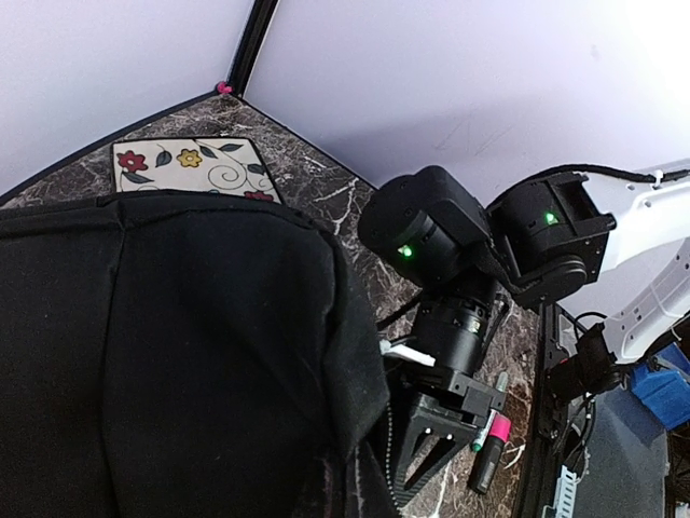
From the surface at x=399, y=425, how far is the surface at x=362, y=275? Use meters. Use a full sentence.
The vector from the surface at x=399, y=425 to the surface at x=362, y=275 has a length of 0.271 meters.
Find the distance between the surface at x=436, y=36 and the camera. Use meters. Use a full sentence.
The estimated depth of the surface at x=436, y=36 from the camera is 0.492 meters.
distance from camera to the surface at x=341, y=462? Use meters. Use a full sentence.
The surface at x=341, y=462 appears at a camera distance of 0.078 meters.
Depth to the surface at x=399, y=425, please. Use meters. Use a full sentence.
The estimated depth of the surface at x=399, y=425 from the camera is 0.221 meters.
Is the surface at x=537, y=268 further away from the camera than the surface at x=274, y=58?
No
